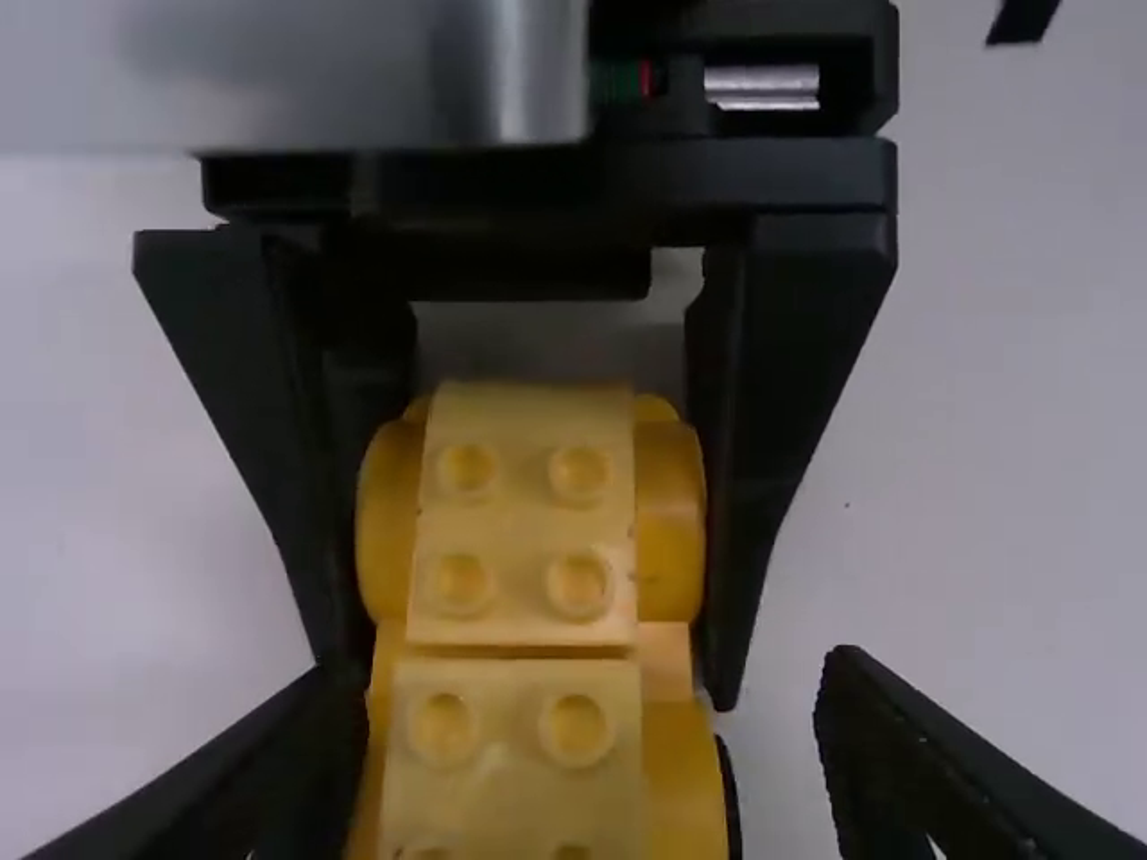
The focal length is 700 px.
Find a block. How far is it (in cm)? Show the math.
Location: (511, 753)
Edge pixels: (388, 758), (640, 758)
Size in pixels = 640 - 388 = 252 px
Actual size ≈ 2.9 cm
Depth = focal length · actual size / size in pixels = 700 · 2.9 / 252 = 8.1 cm
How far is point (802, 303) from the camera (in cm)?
9.0
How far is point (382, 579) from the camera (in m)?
0.104
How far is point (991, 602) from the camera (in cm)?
13.6
